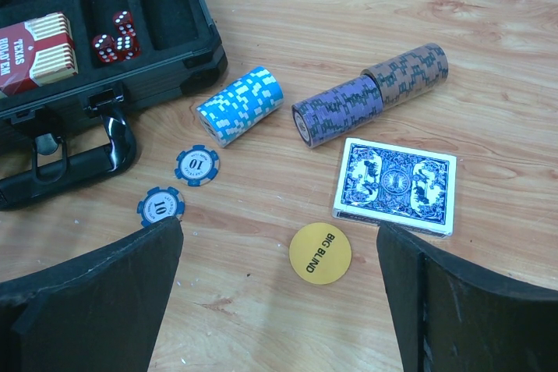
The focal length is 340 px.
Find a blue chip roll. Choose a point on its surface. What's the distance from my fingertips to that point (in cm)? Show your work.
Where the fingertips would meet: at (277, 225), depth ~ 14.9 cm
Blue chip roll: at (249, 99), depth ~ 27.8 cm
Forward = object depth - fingertip depth = 27.8 - 14.9 = 12.9 cm
Right of the fingertips ~ -2.9 cm
Down from the fingertips ~ -8.9 cm
Straight-line distance = sqrt(forward**2 + right**2 + down**2) = sqrt(12.9**2 + (-2.9)**2 + (-8.9)**2) = 15.9 cm
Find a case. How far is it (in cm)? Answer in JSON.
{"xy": [36, 118], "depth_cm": 26.4}
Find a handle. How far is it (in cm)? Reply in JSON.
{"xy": [8, 194], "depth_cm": 27.1}
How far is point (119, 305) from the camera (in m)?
0.097
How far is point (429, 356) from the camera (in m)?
0.091
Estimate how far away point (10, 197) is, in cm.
27.1
